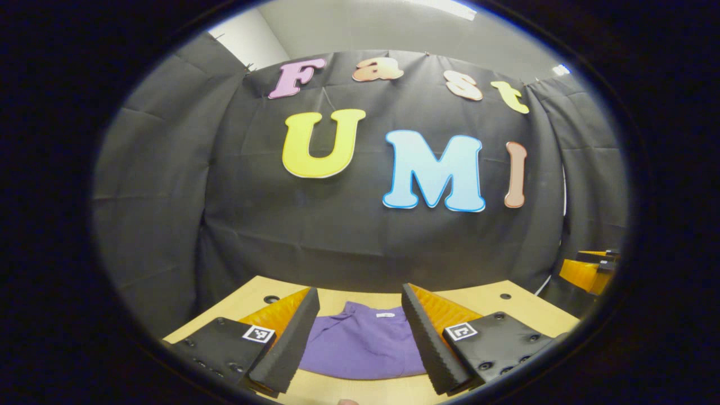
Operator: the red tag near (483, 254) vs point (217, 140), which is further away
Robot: Can't see any red tag.
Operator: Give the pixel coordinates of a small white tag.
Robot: (385, 315)
